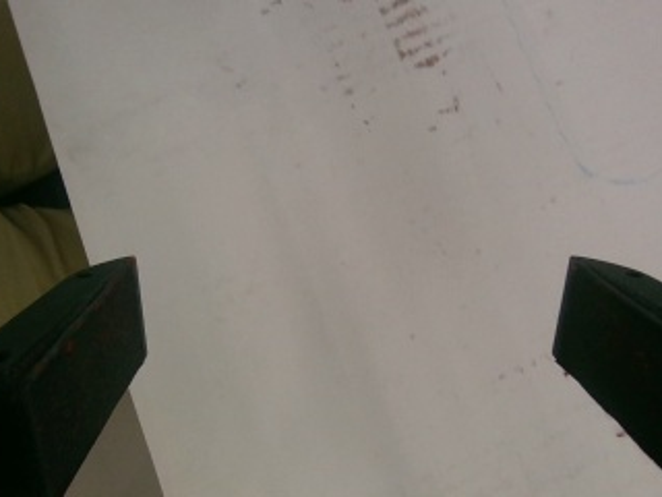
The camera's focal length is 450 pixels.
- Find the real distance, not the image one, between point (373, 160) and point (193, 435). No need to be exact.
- 19 cm
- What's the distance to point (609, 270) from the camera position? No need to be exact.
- 9 cm
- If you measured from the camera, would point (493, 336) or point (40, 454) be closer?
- point (40, 454)
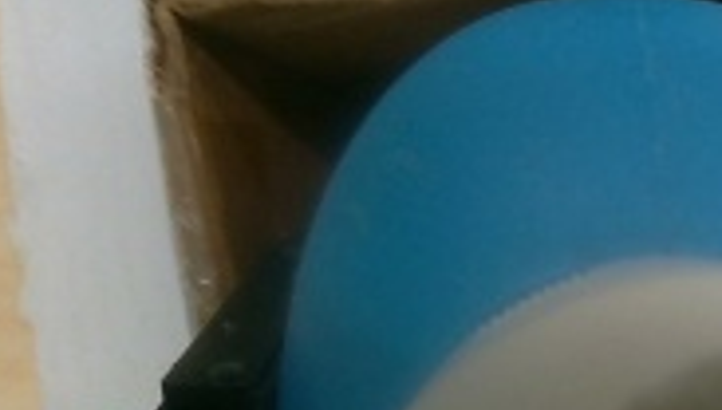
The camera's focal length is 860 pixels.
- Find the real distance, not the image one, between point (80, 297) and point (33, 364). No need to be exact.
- 4 cm
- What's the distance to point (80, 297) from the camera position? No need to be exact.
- 30 cm
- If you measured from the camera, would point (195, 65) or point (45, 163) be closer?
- point (195, 65)
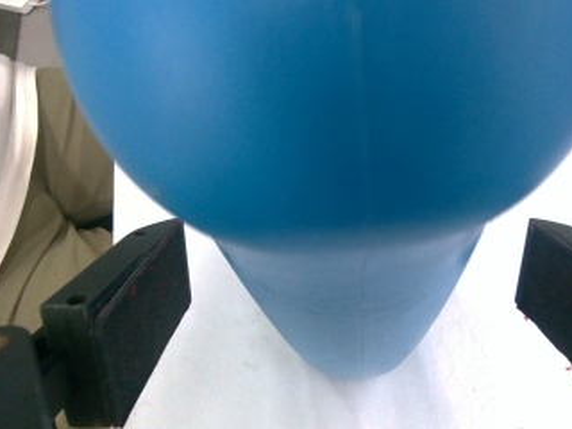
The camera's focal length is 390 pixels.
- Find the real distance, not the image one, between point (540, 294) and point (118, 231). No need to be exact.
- 20 cm
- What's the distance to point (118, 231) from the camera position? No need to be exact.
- 22 cm
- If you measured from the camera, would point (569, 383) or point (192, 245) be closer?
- point (569, 383)
